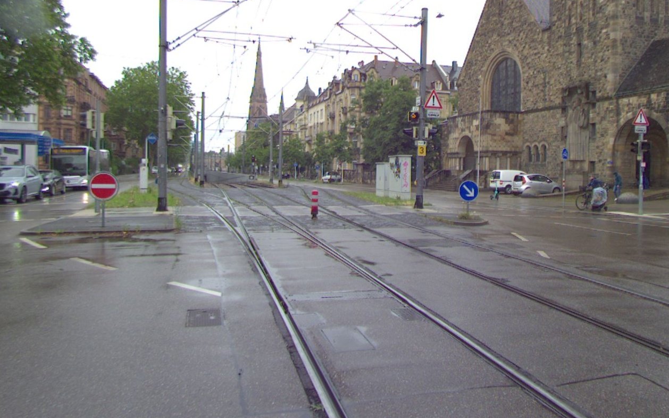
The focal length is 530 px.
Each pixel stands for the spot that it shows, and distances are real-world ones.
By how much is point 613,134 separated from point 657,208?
12487mm

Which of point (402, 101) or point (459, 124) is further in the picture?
point (402, 101)

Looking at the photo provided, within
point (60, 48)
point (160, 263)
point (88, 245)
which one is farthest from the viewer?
point (60, 48)

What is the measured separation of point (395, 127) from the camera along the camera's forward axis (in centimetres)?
5831

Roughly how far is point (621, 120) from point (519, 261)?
3222 cm

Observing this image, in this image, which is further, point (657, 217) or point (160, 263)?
point (657, 217)

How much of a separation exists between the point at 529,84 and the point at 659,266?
4072cm

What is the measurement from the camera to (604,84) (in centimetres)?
3688

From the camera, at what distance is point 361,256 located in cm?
920

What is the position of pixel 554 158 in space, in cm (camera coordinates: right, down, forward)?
(1776, -393, 4208)

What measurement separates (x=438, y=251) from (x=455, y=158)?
4262 centimetres

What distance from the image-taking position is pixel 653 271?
8058mm

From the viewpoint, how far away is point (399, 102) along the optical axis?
2300 inches

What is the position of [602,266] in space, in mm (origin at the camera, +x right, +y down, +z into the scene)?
(4303, 873, 8476)

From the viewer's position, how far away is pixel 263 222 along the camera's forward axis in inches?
588

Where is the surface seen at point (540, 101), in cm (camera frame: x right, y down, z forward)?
(1730, -864, 4356)

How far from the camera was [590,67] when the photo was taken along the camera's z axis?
3800 centimetres

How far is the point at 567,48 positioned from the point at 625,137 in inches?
341

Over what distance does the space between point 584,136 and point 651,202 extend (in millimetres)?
11240

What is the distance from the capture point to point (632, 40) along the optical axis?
35866mm

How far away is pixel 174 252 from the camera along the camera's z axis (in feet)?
31.1

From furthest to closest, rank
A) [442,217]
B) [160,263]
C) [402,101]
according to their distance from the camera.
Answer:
1. [402,101]
2. [442,217]
3. [160,263]

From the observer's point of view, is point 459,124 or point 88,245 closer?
point 88,245
